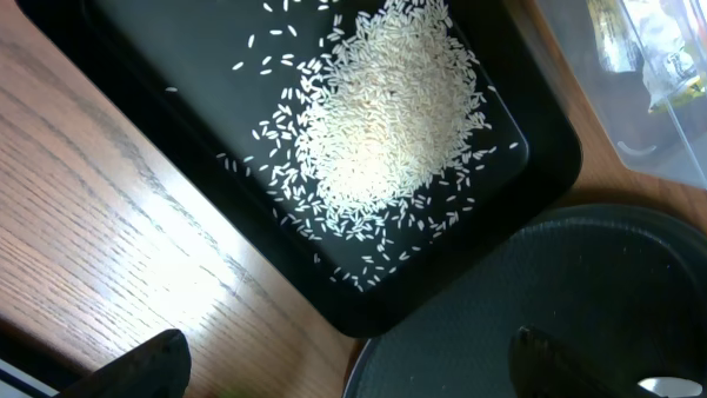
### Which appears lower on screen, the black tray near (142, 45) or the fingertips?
the fingertips

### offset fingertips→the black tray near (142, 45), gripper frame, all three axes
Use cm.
left by 11.9 / up by 6.3 / forward by 16.4

